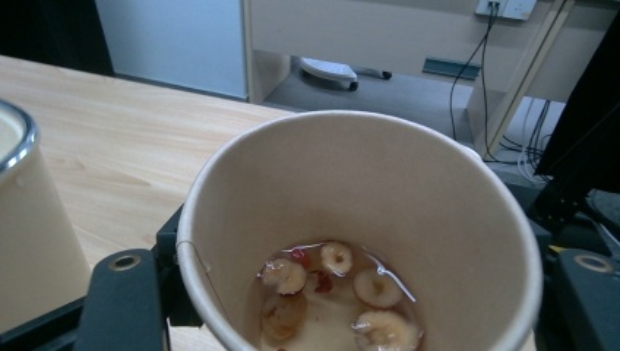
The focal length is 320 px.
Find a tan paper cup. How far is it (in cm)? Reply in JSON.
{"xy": [347, 176], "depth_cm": 11.6}
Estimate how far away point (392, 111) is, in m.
1.772
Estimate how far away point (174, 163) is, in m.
0.315
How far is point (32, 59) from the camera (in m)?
1.391
